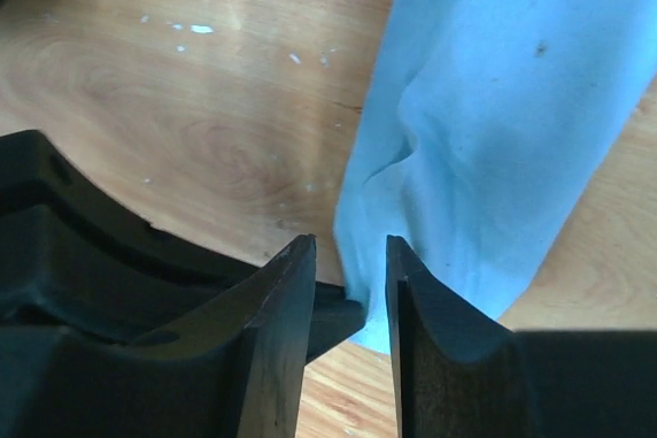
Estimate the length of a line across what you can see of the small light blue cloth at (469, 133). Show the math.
True size ≈ 6.8 cm
Edge pixels: (373, 75), (577, 199)
Size in the image = √((577 - 373)² + (199 - 75)²) = 239 px
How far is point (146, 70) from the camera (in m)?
0.19
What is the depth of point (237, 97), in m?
0.18
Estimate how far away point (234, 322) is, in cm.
8.2
